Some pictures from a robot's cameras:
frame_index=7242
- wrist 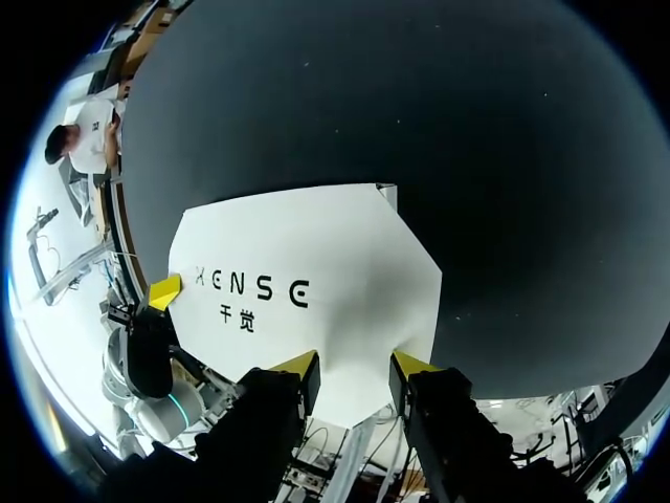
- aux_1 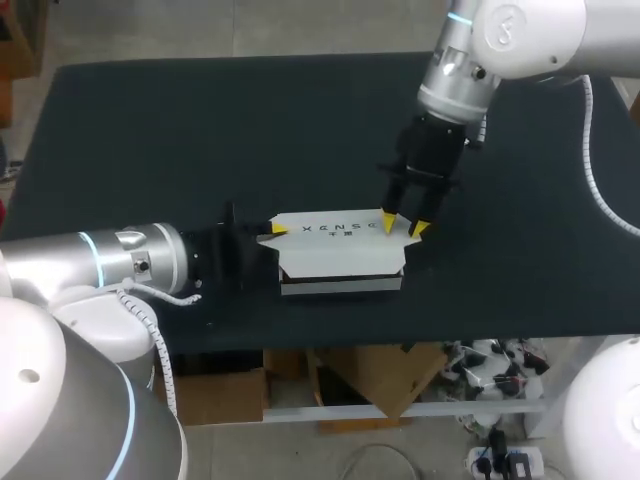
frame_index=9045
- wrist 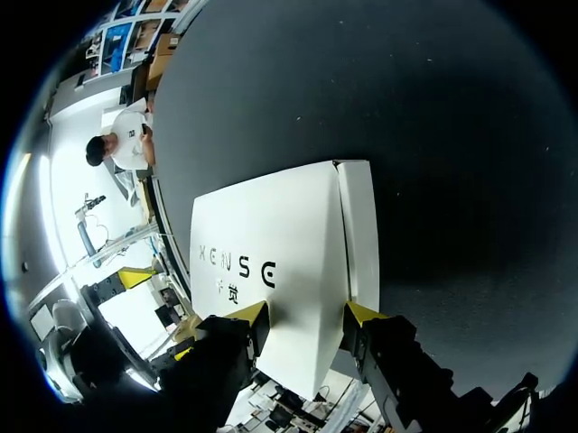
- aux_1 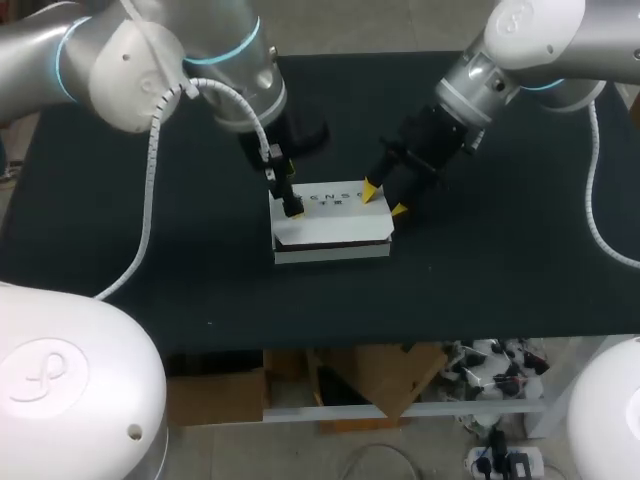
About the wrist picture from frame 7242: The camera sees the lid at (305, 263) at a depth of 119 mm.
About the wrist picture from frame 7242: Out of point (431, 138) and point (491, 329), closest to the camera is point (431, 138).
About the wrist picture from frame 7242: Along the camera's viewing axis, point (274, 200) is 126 mm out.
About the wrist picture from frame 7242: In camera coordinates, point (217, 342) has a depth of 169 mm.
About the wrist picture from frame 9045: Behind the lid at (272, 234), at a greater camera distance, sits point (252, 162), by 65 mm.
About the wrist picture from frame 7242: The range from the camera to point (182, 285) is 182 mm.
